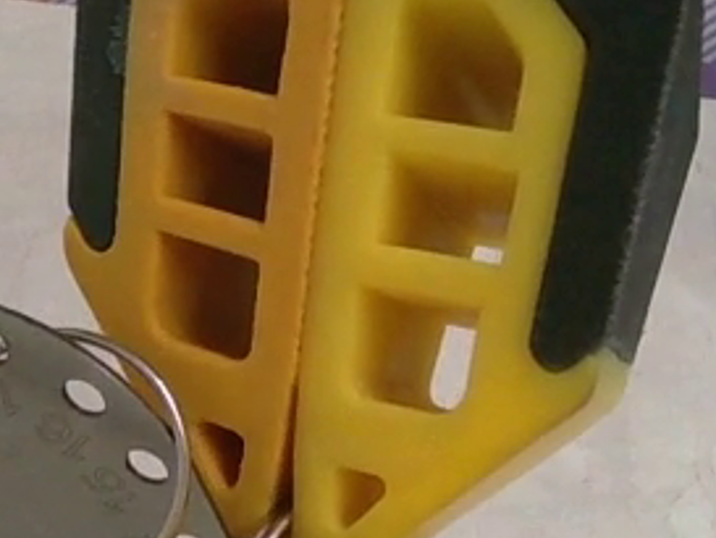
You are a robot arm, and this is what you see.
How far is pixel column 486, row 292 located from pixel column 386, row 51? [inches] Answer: around 0.8 in
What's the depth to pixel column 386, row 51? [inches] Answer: around 3.2 in
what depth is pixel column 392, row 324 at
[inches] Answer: around 3.5 in
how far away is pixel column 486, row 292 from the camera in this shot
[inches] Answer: around 3.2 in
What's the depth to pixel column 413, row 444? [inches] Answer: around 3.4 in
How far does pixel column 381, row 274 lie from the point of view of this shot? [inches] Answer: around 3.3 in
